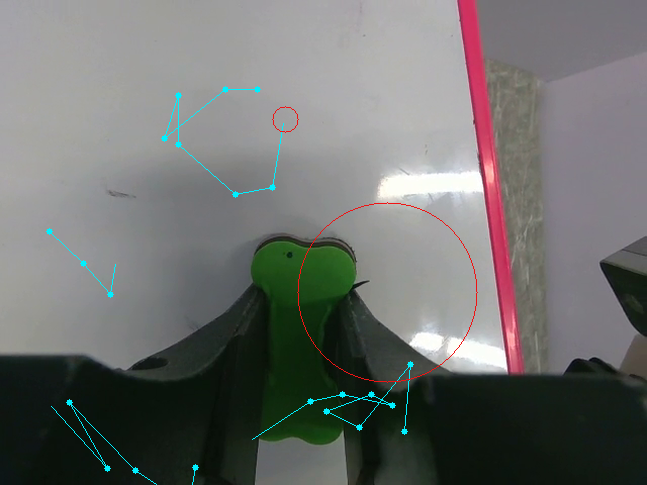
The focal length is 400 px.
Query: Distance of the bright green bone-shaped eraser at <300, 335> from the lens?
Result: 135 mm
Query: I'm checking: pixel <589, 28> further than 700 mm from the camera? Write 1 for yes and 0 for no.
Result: 0
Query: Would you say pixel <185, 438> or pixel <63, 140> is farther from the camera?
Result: Pixel <63, 140>
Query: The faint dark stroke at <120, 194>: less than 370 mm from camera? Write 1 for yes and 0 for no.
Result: 1
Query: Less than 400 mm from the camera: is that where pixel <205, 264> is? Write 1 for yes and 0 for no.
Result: 1
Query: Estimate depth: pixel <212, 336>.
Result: 93 mm
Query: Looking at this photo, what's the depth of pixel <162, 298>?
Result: 150 mm
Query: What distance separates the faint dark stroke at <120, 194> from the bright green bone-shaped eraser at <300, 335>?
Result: 85 mm
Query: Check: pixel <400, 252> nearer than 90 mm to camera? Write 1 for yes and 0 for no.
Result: 0
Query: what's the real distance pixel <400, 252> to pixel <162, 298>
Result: 92 mm
